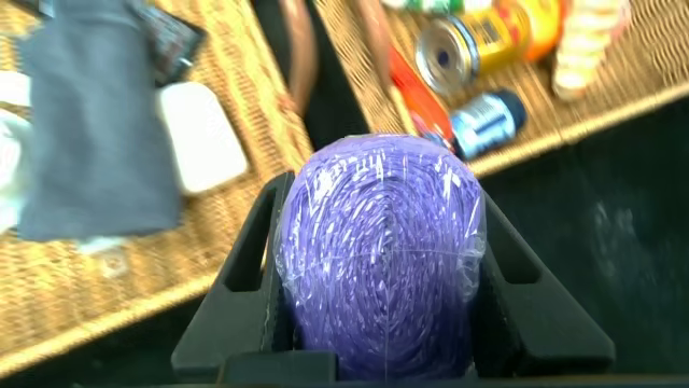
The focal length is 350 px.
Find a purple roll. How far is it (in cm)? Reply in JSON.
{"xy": [381, 235], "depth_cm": 7.5}
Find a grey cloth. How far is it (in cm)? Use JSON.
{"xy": [103, 193], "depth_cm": 22.2}
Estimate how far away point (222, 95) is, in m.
0.31
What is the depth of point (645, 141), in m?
0.41
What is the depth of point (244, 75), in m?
0.32
